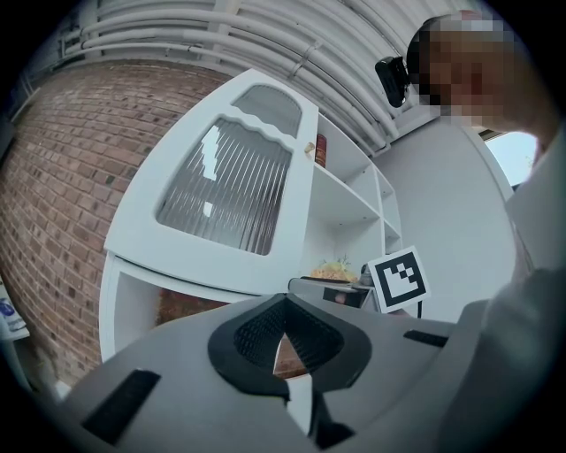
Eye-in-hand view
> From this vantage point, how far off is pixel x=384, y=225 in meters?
0.513 meters
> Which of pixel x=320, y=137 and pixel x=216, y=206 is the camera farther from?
Pixel x=320, y=137
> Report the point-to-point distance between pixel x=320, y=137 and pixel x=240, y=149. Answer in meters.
0.414 meters
